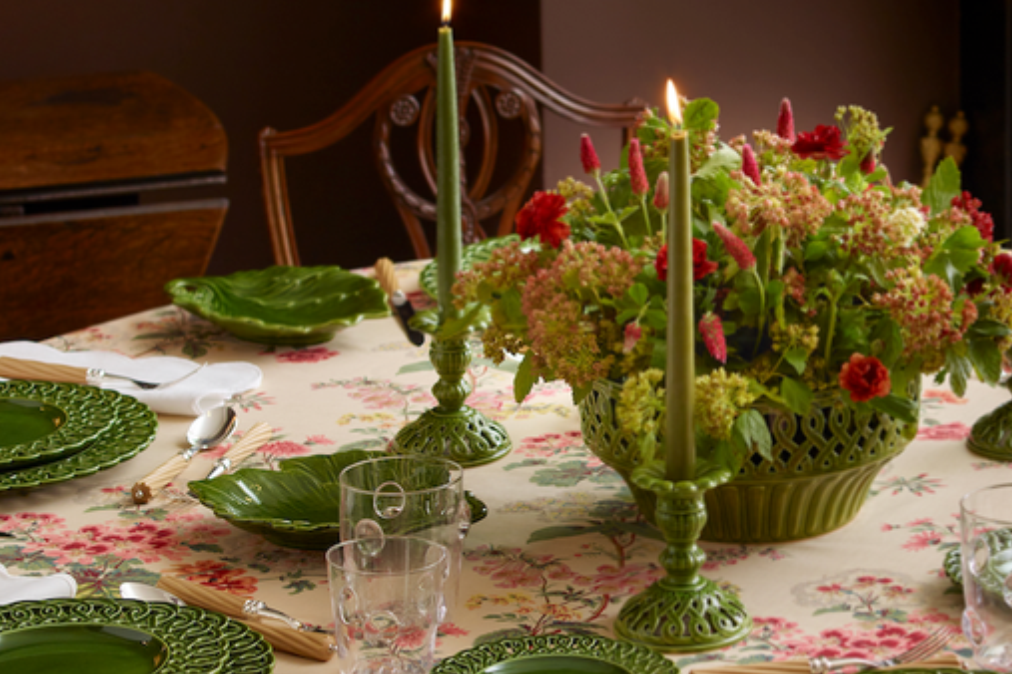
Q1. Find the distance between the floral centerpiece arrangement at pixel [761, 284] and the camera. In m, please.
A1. roughly 2.106 m

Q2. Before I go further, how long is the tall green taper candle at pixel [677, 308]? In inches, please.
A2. roughly 10.4 in

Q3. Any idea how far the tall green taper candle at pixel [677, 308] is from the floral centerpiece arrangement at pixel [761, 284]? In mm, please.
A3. roughly 159 mm

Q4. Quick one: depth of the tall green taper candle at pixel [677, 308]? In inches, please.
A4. roughly 77.1 in

